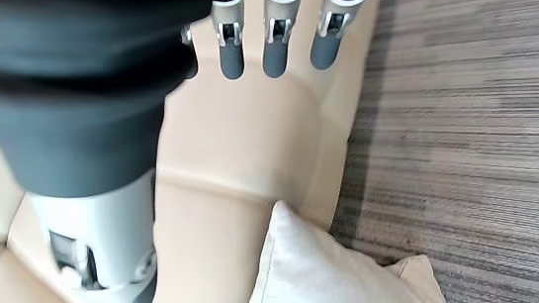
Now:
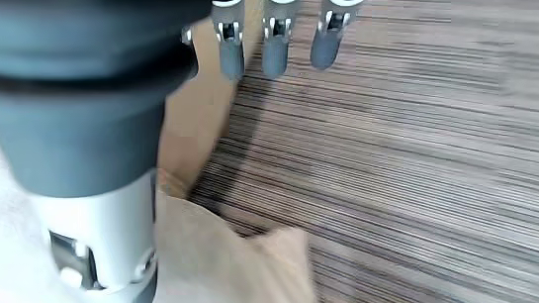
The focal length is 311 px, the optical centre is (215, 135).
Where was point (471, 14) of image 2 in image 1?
out of view
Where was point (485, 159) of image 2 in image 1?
out of view
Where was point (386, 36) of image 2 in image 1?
[474, 76]
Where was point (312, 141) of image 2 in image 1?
[421, 179]
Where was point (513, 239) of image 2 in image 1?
out of view
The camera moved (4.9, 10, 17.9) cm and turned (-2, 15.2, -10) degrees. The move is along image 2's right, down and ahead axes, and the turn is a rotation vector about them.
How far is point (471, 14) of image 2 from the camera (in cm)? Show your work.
Match in image 1: out of view, so can't triangulate
Estimated depth ≈ 48.8 cm
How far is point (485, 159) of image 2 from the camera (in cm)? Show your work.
Match in image 1: out of view, so can't triangulate
Estimated depth ≈ 40.1 cm
